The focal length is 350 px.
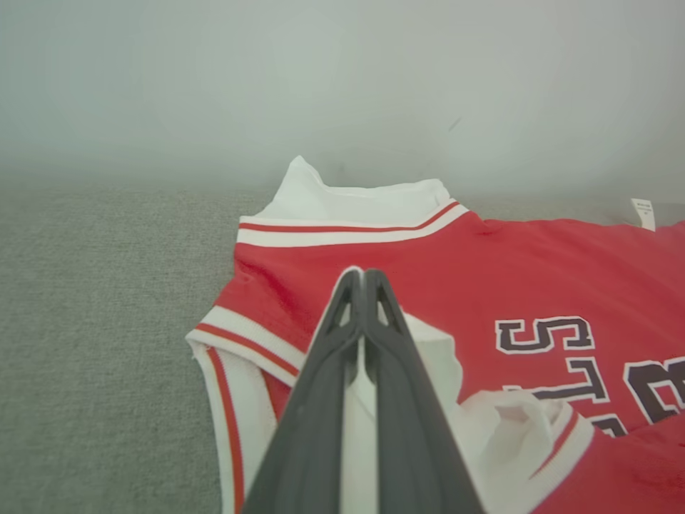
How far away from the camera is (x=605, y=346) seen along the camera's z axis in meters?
0.192

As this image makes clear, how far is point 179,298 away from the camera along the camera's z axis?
0.569 ft

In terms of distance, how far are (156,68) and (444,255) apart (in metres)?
0.288

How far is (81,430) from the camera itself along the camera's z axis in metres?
0.126

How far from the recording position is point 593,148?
1.522 feet

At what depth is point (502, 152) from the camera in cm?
44.1

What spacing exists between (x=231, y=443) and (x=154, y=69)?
1.025 feet

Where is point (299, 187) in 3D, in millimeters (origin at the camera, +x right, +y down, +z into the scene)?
(-31, -52, 261)

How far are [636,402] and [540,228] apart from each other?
13.9 cm

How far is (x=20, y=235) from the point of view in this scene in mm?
188

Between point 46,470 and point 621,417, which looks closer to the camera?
point 46,470

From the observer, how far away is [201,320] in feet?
0.544

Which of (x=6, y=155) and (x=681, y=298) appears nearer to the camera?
(x=681, y=298)

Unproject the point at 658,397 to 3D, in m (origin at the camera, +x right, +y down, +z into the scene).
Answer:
(0.172, 0.077, 0.171)

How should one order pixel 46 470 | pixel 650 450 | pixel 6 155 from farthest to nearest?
pixel 6 155 > pixel 650 450 > pixel 46 470

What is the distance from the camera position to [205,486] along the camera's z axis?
0.120 meters

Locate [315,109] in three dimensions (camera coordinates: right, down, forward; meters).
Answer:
(-0.027, -0.149, 0.357)

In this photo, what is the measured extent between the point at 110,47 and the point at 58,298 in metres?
0.232

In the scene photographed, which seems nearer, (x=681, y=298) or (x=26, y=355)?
(x=26, y=355)

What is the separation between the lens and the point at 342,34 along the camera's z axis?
312 millimetres

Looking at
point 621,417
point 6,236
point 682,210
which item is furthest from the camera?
point 682,210

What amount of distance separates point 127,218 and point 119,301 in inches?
2.75

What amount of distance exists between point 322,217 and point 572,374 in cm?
17.4
